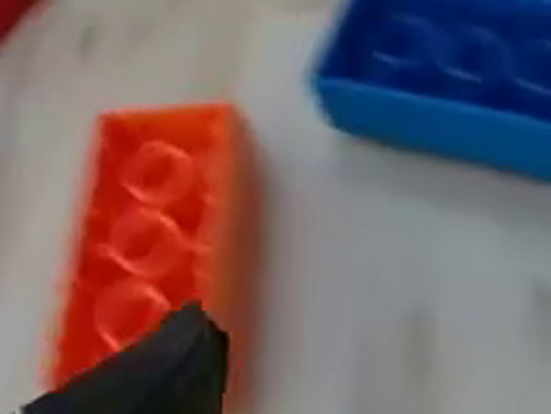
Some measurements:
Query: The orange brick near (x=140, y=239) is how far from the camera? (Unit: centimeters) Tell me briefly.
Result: 17.3 centimeters from the camera.
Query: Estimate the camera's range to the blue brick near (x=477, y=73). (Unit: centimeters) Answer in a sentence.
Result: That's 17.0 centimeters.
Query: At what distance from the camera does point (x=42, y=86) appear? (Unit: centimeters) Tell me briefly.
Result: 23.0 centimeters from the camera.
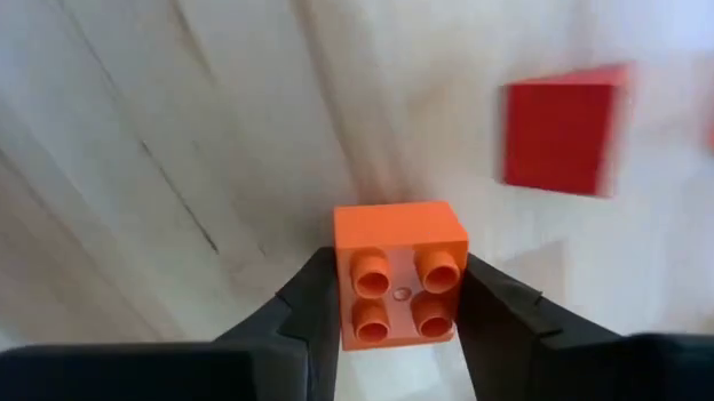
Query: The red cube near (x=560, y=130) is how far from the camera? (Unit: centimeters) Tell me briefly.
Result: 10.5 centimeters from the camera.
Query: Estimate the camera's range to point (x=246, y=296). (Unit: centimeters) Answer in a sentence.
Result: That's 12.3 centimeters.
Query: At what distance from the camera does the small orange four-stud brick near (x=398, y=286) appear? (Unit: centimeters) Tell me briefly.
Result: 9.0 centimeters from the camera.
